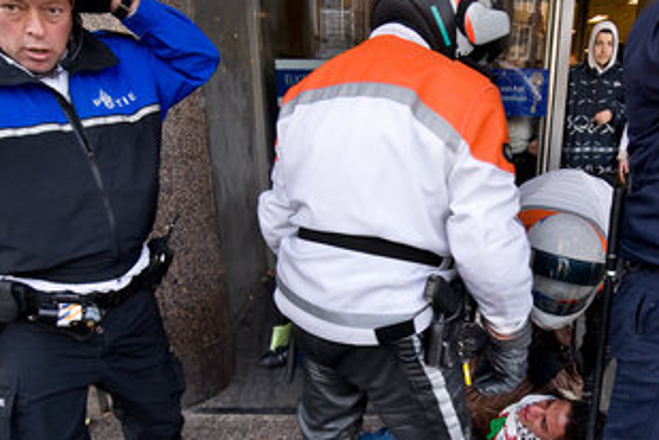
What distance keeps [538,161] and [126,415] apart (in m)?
4.63

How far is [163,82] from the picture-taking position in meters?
2.64

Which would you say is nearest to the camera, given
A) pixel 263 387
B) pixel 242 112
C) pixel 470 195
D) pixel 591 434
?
pixel 470 195

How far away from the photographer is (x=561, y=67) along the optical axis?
578cm

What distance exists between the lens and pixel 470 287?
1.83m

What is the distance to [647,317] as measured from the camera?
177cm

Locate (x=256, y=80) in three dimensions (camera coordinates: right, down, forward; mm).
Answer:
(-612, -1244, 6021)

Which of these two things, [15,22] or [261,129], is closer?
[15,22]

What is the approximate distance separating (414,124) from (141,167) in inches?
44.2

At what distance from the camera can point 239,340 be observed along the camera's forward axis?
495 centimetres

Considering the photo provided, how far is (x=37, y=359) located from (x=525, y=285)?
166 cm

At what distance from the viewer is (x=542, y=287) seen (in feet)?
6.79

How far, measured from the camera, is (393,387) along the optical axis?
196cm

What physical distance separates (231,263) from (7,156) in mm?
3197

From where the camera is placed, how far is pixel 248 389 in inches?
162

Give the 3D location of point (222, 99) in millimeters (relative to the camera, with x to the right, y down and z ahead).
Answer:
(-787, -910, 5160)

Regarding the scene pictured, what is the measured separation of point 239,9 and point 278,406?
3510mm

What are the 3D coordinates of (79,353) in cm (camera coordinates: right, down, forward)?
(-88, 49, 235)

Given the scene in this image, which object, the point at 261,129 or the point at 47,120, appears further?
the point at 261,129

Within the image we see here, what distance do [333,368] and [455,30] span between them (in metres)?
1.15

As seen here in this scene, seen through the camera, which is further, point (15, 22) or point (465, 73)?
point (15, 22)

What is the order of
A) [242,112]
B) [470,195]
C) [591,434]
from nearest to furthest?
[470,195] → [591,434] → [242,112]

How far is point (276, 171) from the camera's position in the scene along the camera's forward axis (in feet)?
7.09
